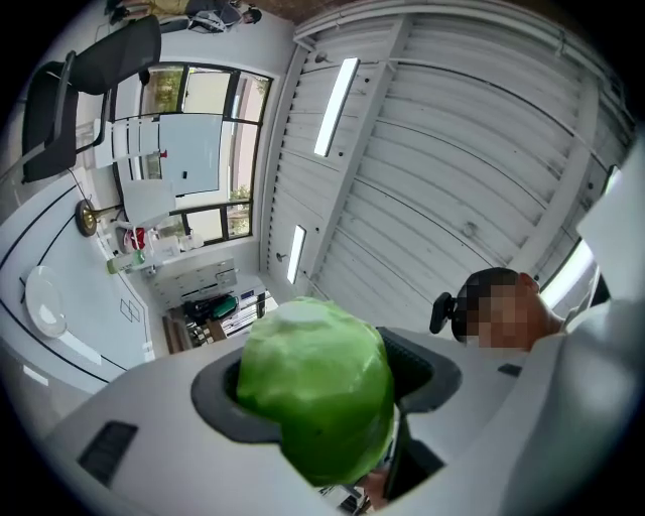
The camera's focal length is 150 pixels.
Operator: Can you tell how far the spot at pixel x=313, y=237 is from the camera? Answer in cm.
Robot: Estimated at 254.2 centimeters.
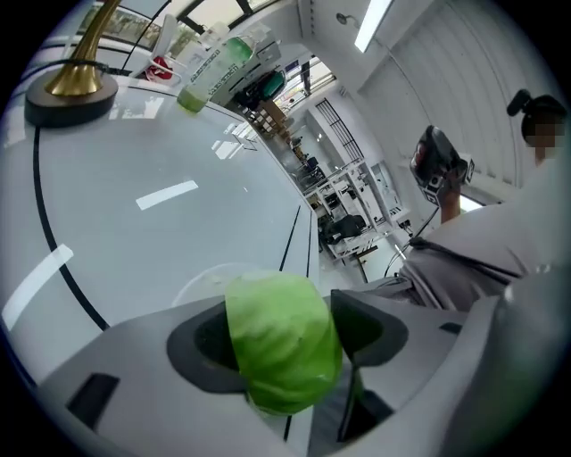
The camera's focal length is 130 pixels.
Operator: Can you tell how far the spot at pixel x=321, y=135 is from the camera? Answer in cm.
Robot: Estimated at 443.4 centimeters.
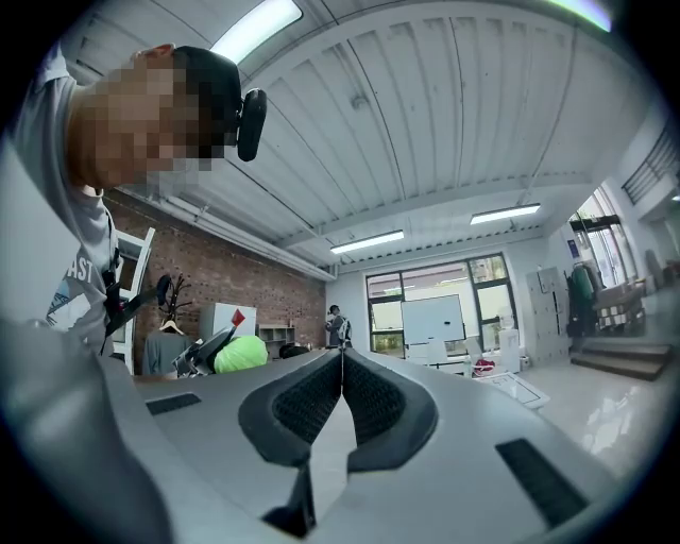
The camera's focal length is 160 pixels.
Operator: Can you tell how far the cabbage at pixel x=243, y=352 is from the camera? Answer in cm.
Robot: Estimated at 22.8 centimeters.
